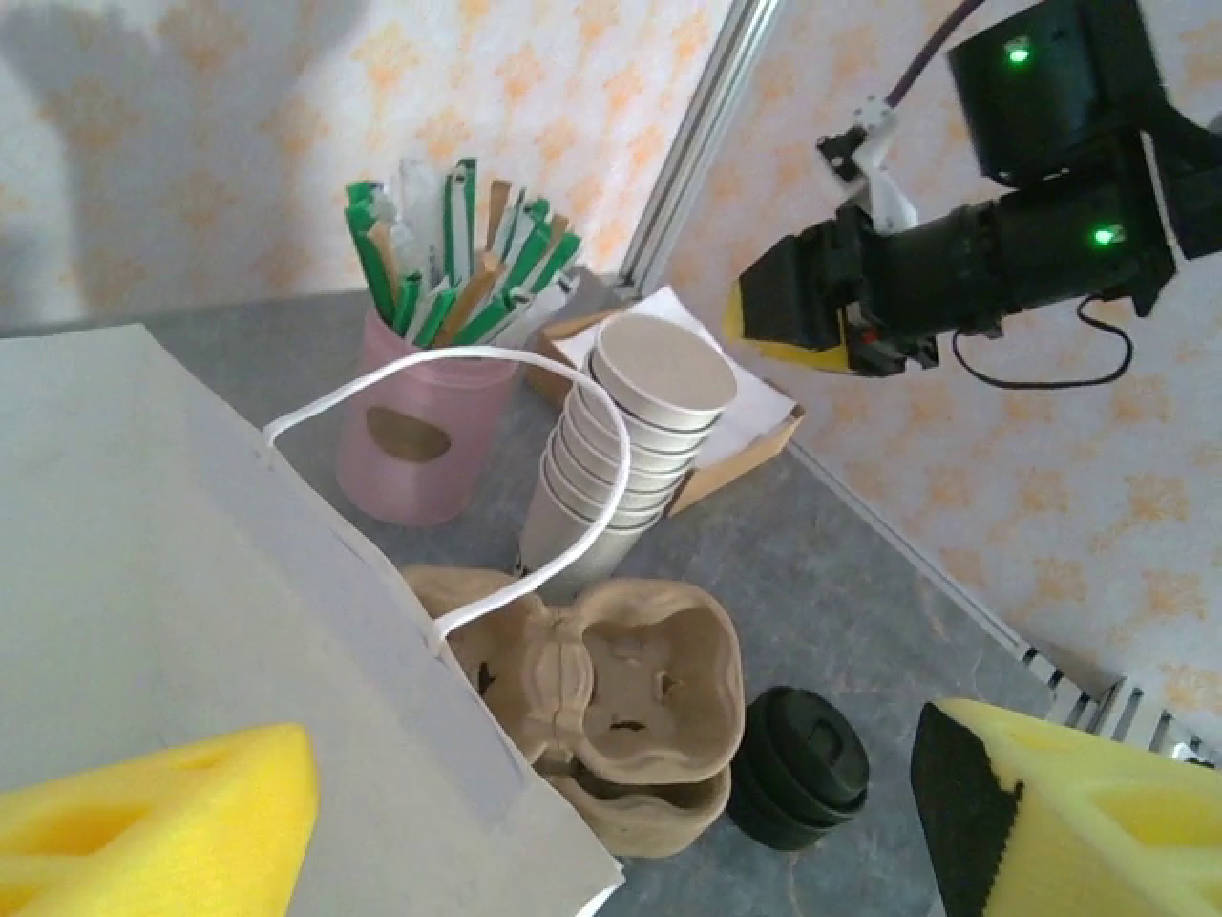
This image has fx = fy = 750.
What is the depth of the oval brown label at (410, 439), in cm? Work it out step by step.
Actual size ≈ 5.4 cm
Endpoints: (367, 425), (445, 451)
Size in pixels = √((445 − 367)² + (451 − 425)²) = 82 px
Depth = focal length × actual size ÷ size in pixels = 750 × 5.4 ÷ 82 = 49.4 cm
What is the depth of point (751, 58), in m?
0.842
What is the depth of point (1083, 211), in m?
0.316
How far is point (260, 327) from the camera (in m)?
0.654
